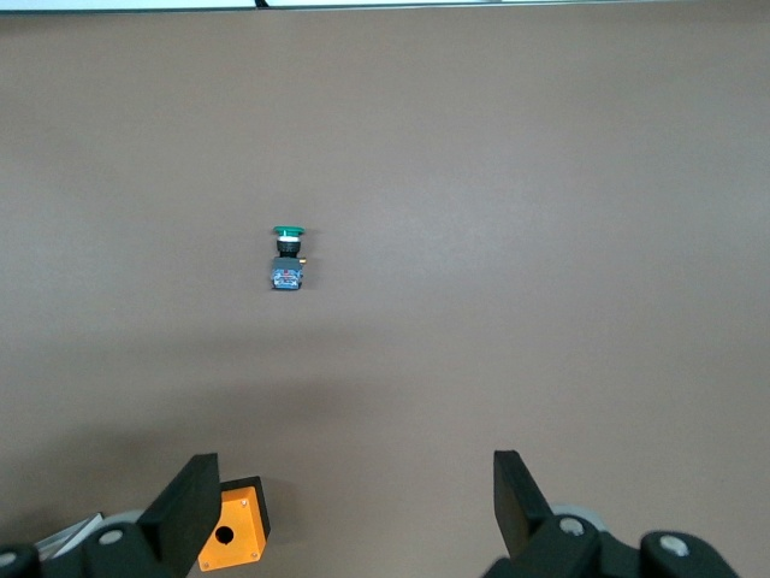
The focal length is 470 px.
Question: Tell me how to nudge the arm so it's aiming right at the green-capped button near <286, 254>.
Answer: 11.0 centimetres to the left, 5.6 centimetres up.

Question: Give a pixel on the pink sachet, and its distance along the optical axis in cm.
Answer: I don't see a pink sachet.

